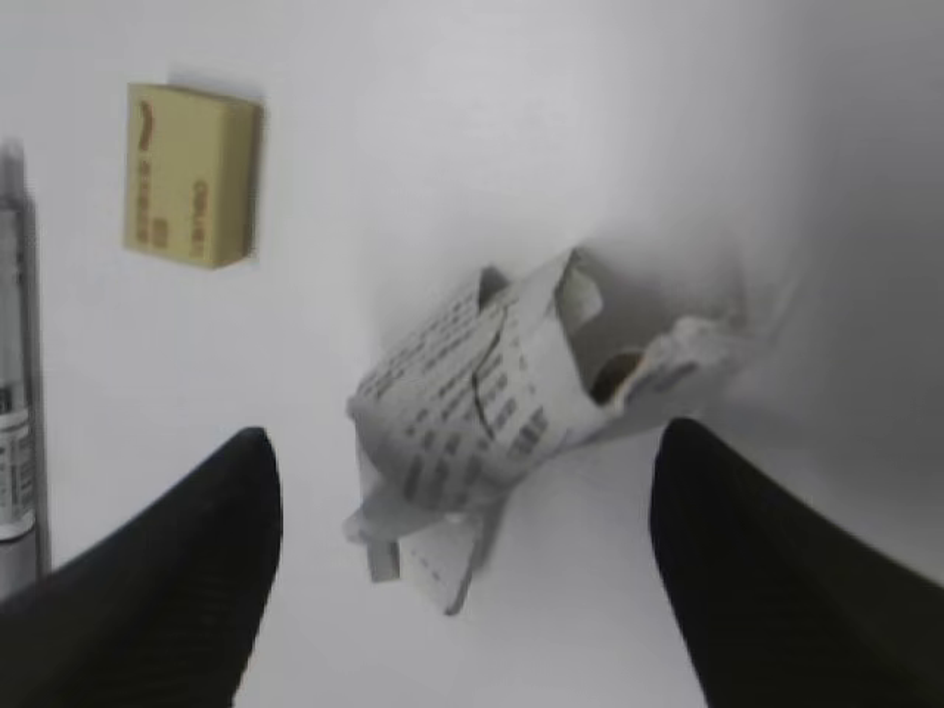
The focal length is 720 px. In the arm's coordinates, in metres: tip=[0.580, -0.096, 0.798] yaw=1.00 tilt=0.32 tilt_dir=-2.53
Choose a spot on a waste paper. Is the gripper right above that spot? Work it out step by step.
Waste paper: pixel (509, 397)
Where the gripper would land: (467, 479)
Error right in the image ≈ 0.010 m
Error up in the image ≈ 0.020 m
Image right, in the arm's axes = (cos(yaw), sin(yaw)) = (cos(1.00), sin(1.00)) = (0.540, 0.841)
Image up, in the arm's axes = (-sin(yaw), cos(yaw)) = (-0.841, 0.540)
Move = error right × image right + error up × image up = 0.010 × (0.540, 0.841) + 0.020 × (-0.841, 0.540) = (-0.011, 0.019) m
Target = tip + move = (0.580, -0.096) + (-0.011, 0.019) = (0.569, -0.077) m
Length of the move = √((-0.011)² + 0.019²) = 0.022 m
Lined up (within 0.02 m)? 0.022 ≥ 0.02, so no
